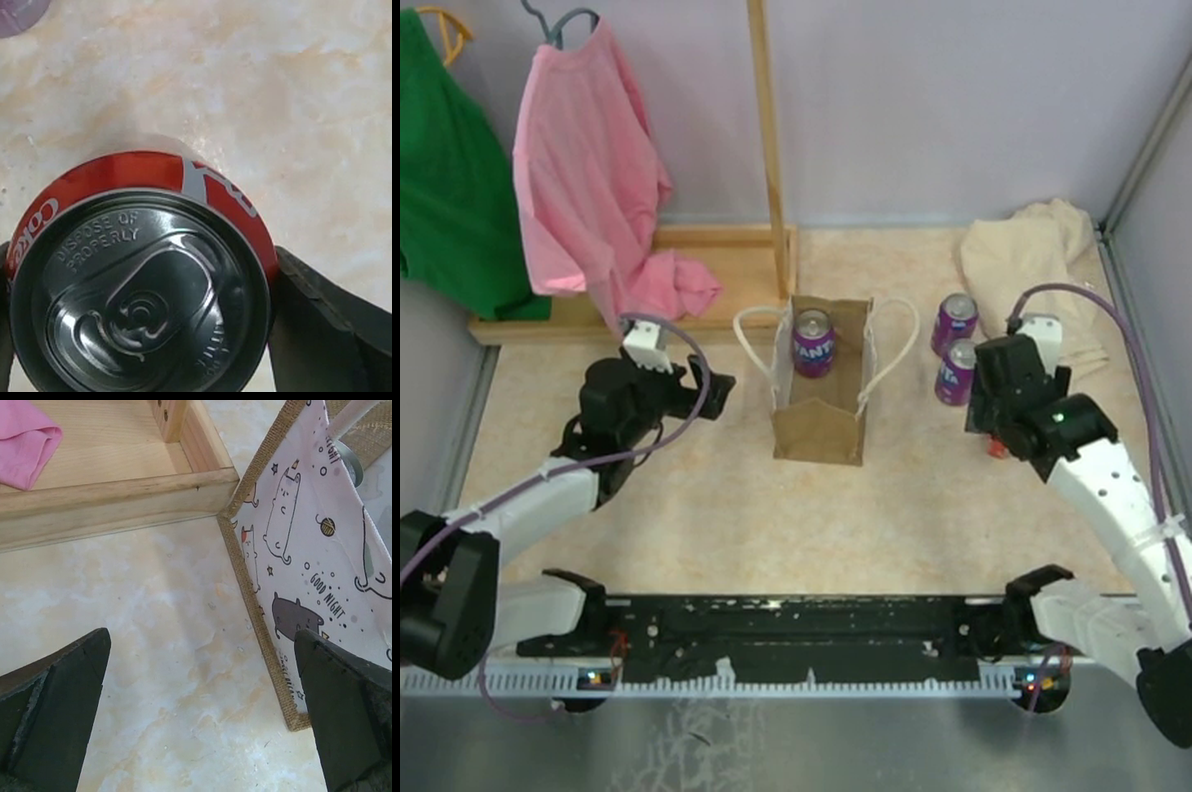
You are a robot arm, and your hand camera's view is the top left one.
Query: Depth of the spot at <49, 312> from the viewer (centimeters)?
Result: 10.6 centimeters.
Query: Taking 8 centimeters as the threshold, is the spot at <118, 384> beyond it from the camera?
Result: Yes.
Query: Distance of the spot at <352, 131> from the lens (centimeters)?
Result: 31.3 centimeters.
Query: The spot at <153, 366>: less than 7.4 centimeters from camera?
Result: No.
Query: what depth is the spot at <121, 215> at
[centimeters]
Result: 10.4 centimeters.
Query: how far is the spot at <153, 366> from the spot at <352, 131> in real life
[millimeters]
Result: 241 millimeters.
